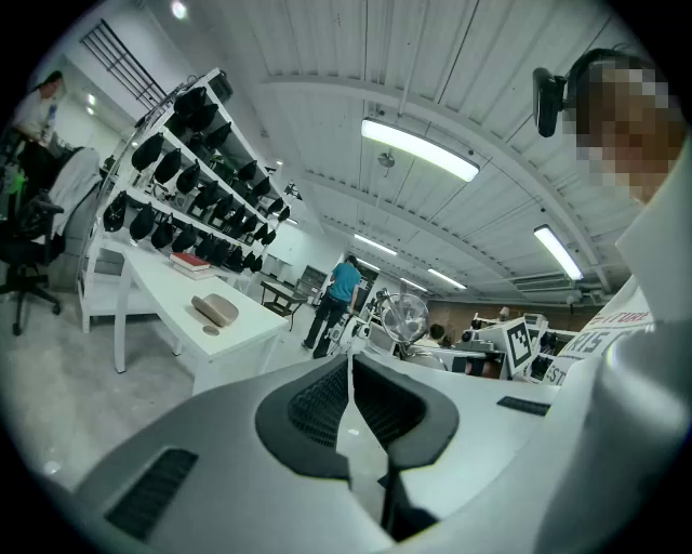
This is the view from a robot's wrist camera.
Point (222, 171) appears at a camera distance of 1.16 metres.
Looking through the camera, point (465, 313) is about 4.38 metres away.
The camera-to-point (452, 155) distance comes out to 1.10 metres.
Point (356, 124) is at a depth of 1.57 metres.
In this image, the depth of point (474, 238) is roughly 2.53 metres.
